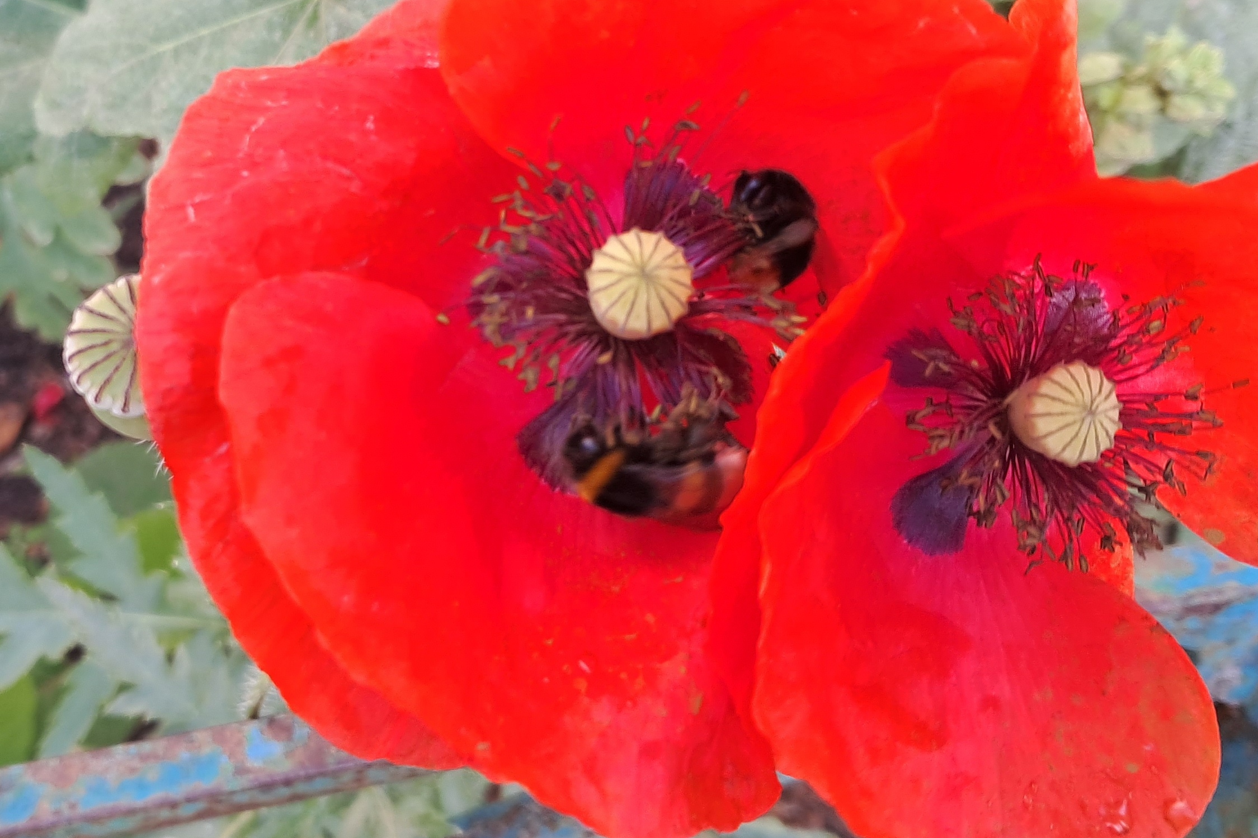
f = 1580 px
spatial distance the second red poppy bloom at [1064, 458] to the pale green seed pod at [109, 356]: 9.9cm
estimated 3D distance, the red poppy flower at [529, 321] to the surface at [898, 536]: 4.2cm
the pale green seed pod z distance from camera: 16.6cm
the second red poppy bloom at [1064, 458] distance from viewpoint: 14.6cm
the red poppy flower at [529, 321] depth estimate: 15.5cm
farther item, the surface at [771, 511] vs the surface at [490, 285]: The surface at [490, 285]
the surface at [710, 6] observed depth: 14.5cm
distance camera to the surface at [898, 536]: 15.8cm
